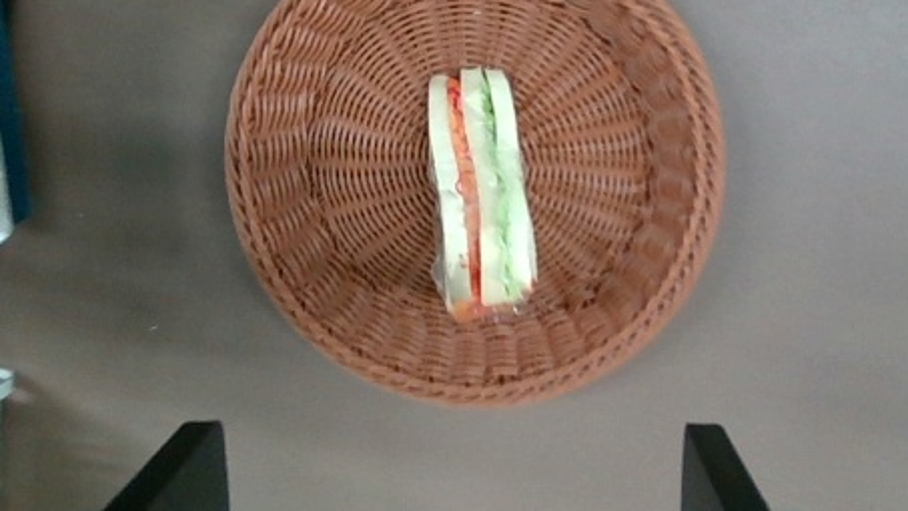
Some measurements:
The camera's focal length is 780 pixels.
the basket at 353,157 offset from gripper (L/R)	9.2 cm to the left
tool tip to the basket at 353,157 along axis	34.8 cm
